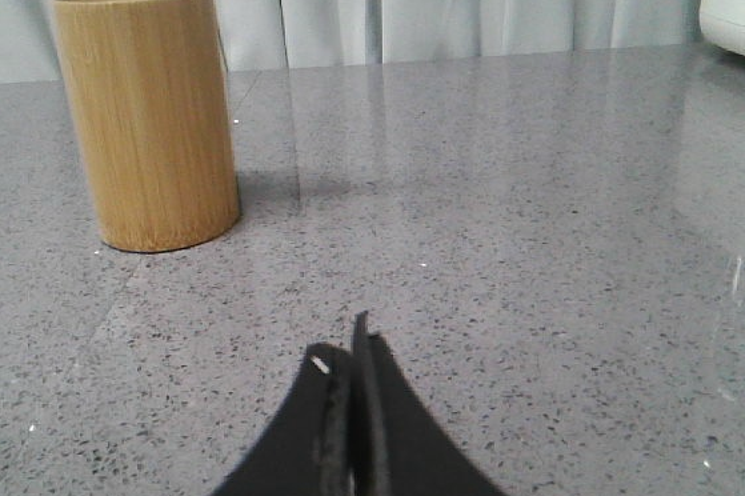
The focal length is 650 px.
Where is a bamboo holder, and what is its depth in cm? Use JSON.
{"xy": [140, 56], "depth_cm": 31.1}
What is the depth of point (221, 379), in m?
0.255
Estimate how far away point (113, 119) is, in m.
0.323
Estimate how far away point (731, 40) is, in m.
0.601
